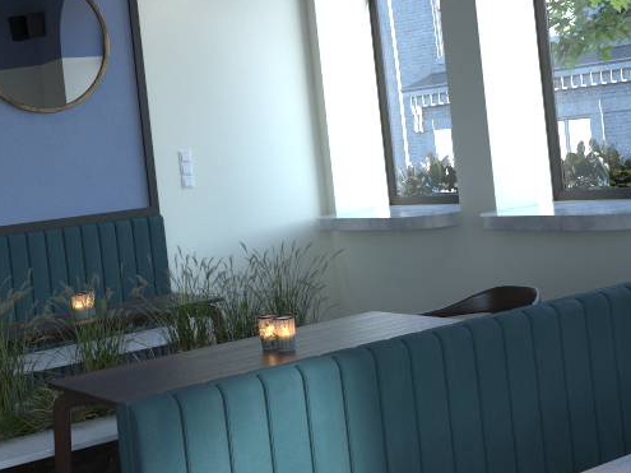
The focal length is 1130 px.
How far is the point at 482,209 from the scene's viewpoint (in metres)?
6.64

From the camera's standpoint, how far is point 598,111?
6.44 meters

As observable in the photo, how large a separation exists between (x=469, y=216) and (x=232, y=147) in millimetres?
1737

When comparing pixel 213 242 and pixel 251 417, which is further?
pixel 213 242

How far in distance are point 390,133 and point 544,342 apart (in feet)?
16.3

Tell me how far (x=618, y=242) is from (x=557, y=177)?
40.0 inches

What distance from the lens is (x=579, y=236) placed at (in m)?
6.04

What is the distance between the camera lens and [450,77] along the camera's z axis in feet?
22.0

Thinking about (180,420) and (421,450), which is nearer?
(180,420)

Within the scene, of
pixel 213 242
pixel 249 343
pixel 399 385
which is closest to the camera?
pixel 399 385

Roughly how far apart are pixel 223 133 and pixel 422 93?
1.39 meters

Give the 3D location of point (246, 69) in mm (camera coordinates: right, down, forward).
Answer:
(-463, -1126, 7583)

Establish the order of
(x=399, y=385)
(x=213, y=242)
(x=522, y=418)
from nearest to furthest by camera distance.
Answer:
(x=399, y=385), (x=522, y=418), (x=213, y=242)

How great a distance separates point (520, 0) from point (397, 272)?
6.33ft

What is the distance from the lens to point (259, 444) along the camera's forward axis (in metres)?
2.67

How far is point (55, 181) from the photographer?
6.84 m

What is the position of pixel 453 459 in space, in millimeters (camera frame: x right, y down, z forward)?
(363, 585, 3004)

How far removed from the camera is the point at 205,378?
3.76 m

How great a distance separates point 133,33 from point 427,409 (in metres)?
4.71

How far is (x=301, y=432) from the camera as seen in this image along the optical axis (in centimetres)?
273

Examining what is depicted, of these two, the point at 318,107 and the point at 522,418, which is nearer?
the point at 522,418

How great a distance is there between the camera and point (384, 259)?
749 centimetres

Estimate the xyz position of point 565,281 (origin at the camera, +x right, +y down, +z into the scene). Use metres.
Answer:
(1.37, 0.24, 6.17)
